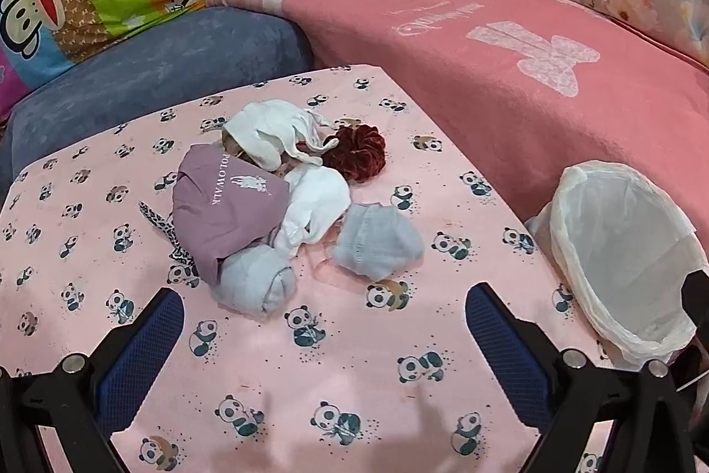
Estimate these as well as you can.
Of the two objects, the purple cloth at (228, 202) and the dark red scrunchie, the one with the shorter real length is the dark red scrunchie.
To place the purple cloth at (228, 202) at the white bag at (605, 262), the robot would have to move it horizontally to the right in the image.
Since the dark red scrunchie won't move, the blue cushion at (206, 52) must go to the right in the image to meet it.
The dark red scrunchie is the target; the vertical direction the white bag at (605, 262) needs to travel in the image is up.
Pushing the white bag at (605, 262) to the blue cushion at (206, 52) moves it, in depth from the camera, farther
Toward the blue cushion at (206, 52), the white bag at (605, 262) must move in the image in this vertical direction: up.
